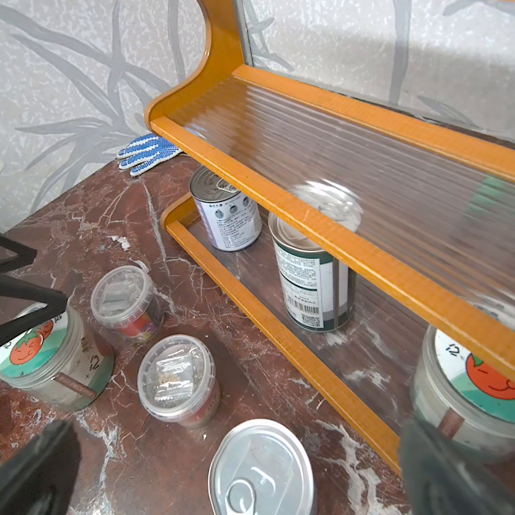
Query: Please find the distance between the white-labelled tin located at [229, 211] and the gripper's fingertips.
Result: 311 millimeters.
